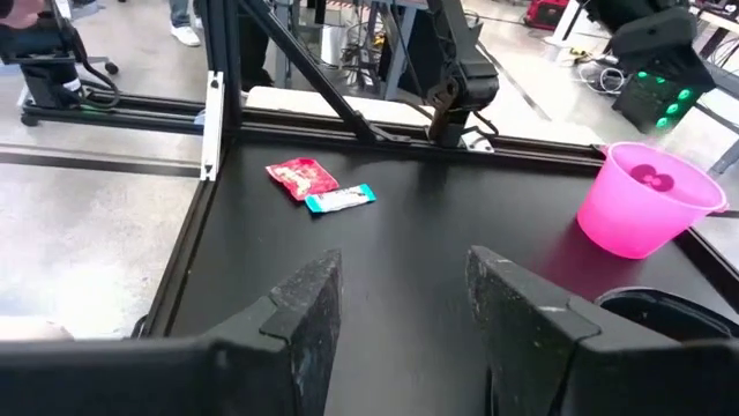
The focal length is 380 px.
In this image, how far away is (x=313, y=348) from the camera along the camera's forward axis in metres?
0.07

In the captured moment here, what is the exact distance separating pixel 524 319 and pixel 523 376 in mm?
12

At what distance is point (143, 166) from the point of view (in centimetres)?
164.1

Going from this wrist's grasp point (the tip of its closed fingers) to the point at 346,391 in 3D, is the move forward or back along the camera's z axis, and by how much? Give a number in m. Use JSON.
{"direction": "forward", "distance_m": 0.225}

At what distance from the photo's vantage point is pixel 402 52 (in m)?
1.94

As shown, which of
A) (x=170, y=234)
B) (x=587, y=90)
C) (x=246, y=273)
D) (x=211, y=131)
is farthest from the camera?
(x=587, y=90)

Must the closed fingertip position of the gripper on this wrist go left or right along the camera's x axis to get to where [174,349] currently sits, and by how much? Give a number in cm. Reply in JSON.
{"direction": "left", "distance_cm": 2.9}

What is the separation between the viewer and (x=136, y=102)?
0.58m

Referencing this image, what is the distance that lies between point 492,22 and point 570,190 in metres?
4.63

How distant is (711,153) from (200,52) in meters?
3.82

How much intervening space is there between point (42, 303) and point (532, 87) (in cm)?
349.3

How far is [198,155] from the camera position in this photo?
1763 mm

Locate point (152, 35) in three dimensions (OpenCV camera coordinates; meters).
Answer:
(-1.565, -1.240, 2.712)

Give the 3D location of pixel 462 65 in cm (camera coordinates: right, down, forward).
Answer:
(14.1, -21.0, 56.0)

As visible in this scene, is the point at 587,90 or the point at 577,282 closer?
the point at 577,282

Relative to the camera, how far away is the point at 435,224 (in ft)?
1.70

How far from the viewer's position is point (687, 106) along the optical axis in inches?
108.78

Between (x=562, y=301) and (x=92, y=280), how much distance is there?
4.900 feet

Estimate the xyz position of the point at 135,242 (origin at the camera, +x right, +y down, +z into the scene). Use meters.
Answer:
(-0.842, 0.131, 1.353)

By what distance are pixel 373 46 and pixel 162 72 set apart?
140.8cm

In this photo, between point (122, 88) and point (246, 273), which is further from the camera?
point (122, 88)

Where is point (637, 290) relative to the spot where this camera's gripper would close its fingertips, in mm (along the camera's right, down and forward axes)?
(207, 50, 191)

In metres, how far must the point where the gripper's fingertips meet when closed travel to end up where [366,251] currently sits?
0.35

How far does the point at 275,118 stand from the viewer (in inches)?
24.57

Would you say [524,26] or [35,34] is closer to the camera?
[35,34]

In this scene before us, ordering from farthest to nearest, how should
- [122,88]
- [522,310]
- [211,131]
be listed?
[122,88]
[211,131]
[522,310]

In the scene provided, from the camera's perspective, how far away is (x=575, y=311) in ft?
0.22
